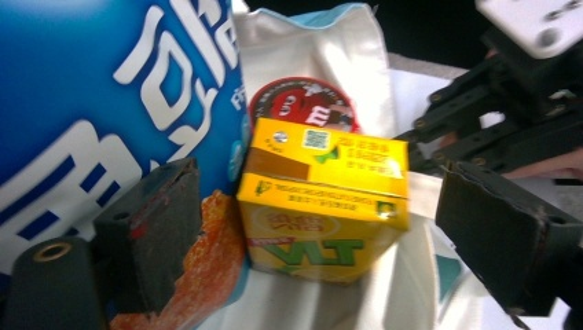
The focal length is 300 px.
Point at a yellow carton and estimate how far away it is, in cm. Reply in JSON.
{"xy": [322, 195], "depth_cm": 10.9}
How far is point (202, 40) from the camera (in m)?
0.099
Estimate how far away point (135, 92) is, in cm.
6.9
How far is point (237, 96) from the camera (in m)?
0.120
